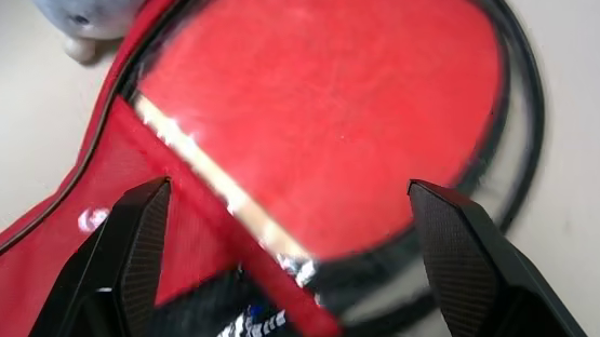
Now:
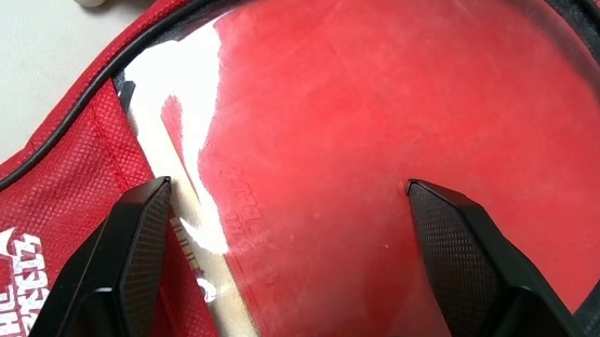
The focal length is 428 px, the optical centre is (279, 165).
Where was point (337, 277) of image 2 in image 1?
[339, 173]
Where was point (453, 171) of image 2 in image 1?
[389, 77]
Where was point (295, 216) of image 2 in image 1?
[295, 147]
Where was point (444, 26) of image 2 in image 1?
out of view
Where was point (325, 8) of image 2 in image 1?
[262, 9]
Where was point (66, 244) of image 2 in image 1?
hidden
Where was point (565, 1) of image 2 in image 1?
out of view
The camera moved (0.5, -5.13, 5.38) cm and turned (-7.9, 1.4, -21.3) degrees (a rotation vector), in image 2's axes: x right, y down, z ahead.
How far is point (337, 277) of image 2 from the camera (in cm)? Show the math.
Match in image 1: (339, 173)
Lens distortion: small
Without the rotation = (339, 173) rotated by (7.9, -1.4, 21.3) degrees = (333, 135)
Parallax in y = 135 − 277 = -142 px
Pixels from centre = 135 − 165 = -30 px
Depth = (focal length × move down − pixels from centre × move ahead) ÷ parallax = (428 × (-5.13) − (-30) × 5.38) ÷ (-142) = (-2195.64 − (-161.4)) ÷ (-142) = -2034.24 ÷ (-142) = 14.3 cm
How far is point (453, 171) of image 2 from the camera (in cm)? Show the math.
Match in image 1: (389, 77)
Lens distortion: small
Without the rotation = (389, 77) rotated by (7.9, -1.4, 21.3) degrees = (417, 62)
Parallax in y = 62 − 171 = -109 px
Pixels from centre = 62 − 165 = -103 px
Depth = (focal length × move down − pixels from centre × move ahead) ÷ parallax = (428 × (-5.13) − (-103) × 5.38) ÷ (-109) = (-2195.64 − (-554.14)) ÷ (-109) = -1641.5 ÷ (-109) = 15.1 cm
